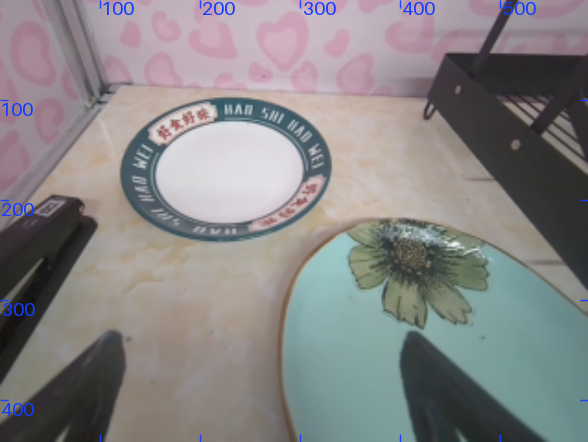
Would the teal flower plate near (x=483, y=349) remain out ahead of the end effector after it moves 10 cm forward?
Nope
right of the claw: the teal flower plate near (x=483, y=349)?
Yep
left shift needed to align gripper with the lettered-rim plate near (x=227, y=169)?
Yep
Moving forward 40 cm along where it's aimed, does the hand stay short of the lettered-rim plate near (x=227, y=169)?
Nope
